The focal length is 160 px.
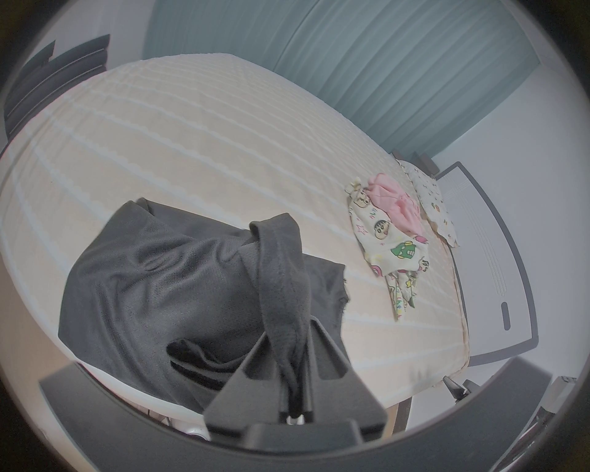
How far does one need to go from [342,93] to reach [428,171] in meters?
1.04

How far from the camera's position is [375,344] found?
23.0cm

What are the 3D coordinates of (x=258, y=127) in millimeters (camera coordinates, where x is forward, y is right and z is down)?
(334, -85, -263)

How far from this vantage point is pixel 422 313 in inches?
13.83

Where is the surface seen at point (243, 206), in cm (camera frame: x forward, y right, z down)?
(22.3, -7.3, -4.3)

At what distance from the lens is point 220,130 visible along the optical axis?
26.7 cm

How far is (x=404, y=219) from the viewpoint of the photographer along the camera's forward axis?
0.988ft

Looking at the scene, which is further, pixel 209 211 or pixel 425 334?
pixel 425 334

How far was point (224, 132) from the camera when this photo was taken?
0.27 metres

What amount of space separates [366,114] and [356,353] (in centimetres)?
164.3

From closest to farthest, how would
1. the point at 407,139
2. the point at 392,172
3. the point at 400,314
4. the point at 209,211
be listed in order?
1. the point at 209,211
2. the point at 400,314
3. the point at 392,172
4. the point at 407,139

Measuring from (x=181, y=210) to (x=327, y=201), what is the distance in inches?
10.47

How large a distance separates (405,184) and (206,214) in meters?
1.06

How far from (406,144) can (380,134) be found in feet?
1.03

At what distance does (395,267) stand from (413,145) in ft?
5.69

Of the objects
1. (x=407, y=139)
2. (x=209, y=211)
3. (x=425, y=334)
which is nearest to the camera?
(x=209, y=211)

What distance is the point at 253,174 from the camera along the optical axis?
0.26 metres

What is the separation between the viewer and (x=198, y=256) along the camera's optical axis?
0.442ft

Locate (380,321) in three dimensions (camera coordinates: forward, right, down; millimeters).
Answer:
(259, 166, 164)

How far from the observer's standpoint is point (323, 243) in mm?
269

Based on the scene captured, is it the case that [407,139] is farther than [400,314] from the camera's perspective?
Yes

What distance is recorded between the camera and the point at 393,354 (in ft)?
0.78

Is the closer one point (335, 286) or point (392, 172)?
point (335, 286)
